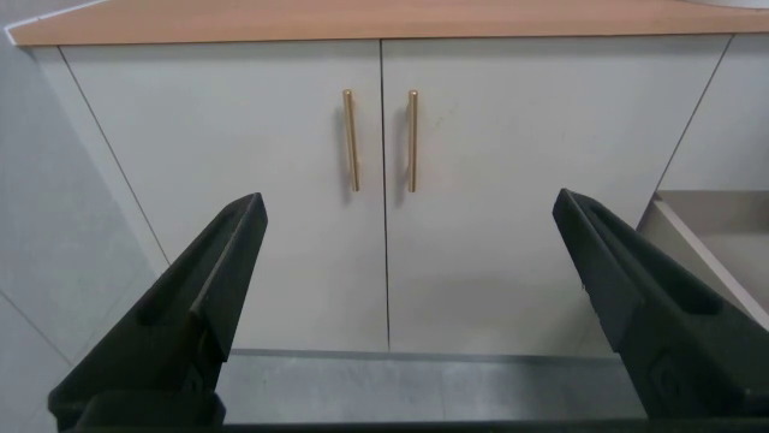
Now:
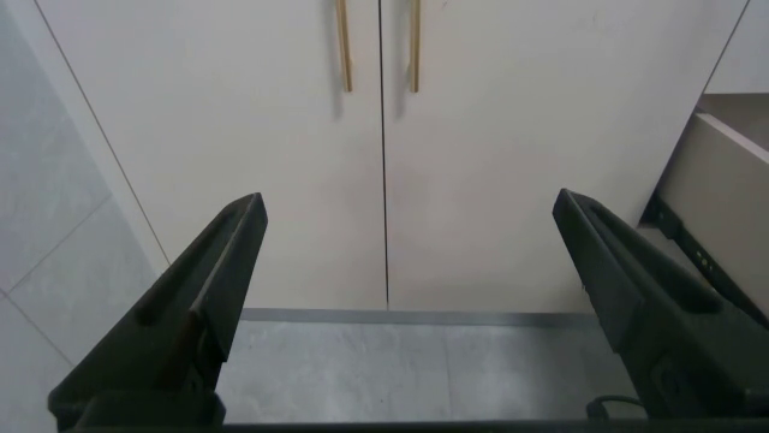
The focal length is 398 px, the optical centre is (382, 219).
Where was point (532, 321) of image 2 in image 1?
[523, 359]
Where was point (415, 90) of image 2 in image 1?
[412, 190]
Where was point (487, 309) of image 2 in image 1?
[478, 351]
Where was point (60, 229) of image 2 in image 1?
[108, 299]
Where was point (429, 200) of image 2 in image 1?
[425, 266]
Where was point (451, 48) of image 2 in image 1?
[443, 155]
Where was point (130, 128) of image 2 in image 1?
[166, 211]
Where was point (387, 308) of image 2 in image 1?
[388, 348]
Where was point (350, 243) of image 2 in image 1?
[355, 299]
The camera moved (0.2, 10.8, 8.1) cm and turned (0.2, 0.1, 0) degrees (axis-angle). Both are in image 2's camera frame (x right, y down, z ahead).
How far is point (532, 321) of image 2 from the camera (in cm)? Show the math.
Match in image 1: (523, 359)
Lens distortion: small
Without the rotation = (523, 359) rotated by (-0.2, -0.1, 0) degrees = (522, 360)
Parallax in y = 360 − 321 = 39 px
Pixels from centre = 360 − 219 = 141 px
Depth = (focal length × move down − pixels from centre × move ahead) ÷ parallax = (398 × 10.8 − 141 × 8.1) ÷ 39 = (4298.4 − 1142.1) ÷ 39 = 3156.3 ÷ 39 = 80.9 cm
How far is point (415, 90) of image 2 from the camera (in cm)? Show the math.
Match in image 1: (412, 190)
Lens distortion: small
Without the rotation = (412, 190) rotated by (-0.2, -0.1, 0) degrees = (411, 191)
Parallax in y = 191 − 90 = 101 px
Pixels from centre = 191 − 219 = -28 px
Depth = (focal length × move down − pixels from centre × move ahead) ÷ parallax = (398 × 10.8 − (-28) × 8.1) ÷ 101 = (4298.4 − (-226.8)) ÷ 101 = 4525.2 ÷ 101 = 44.8 cm
